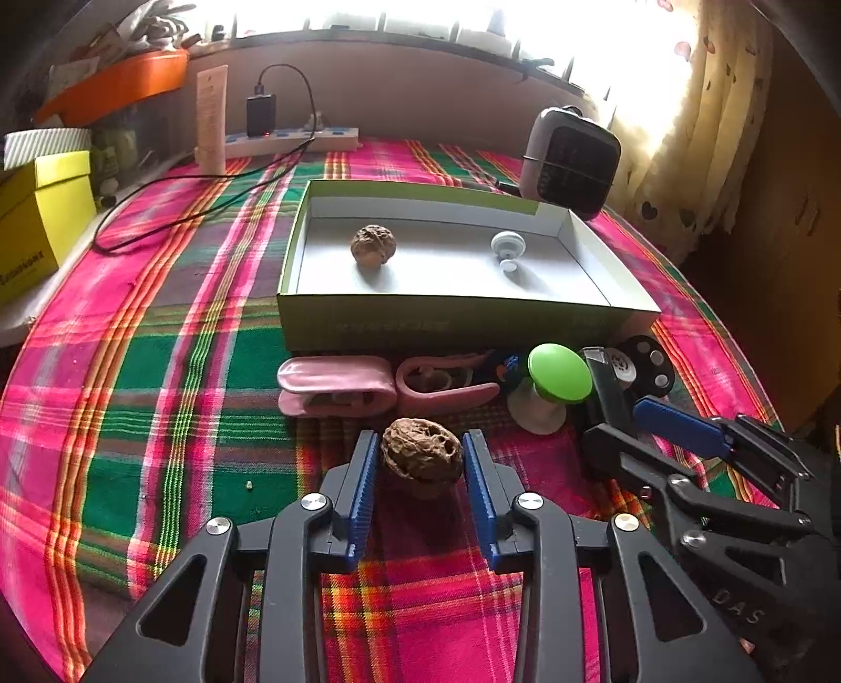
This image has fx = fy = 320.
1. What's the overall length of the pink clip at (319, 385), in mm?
about 44 millimeters
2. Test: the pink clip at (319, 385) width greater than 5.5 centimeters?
no
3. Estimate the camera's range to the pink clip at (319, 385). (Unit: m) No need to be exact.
about 0.12 meters
